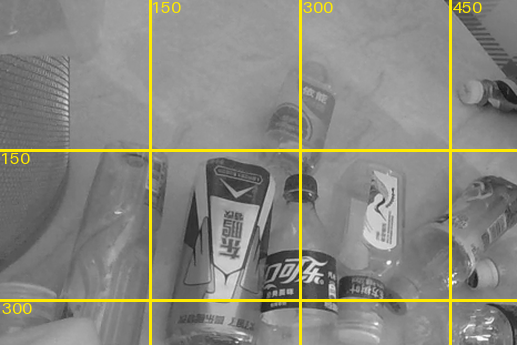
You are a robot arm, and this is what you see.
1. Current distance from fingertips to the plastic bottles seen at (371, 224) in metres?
0.289
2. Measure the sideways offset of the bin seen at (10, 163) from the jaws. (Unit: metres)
0.162 to the left
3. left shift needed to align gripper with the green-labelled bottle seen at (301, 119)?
yes
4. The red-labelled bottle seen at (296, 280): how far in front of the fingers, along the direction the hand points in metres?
0.190
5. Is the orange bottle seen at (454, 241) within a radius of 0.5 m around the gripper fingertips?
yes
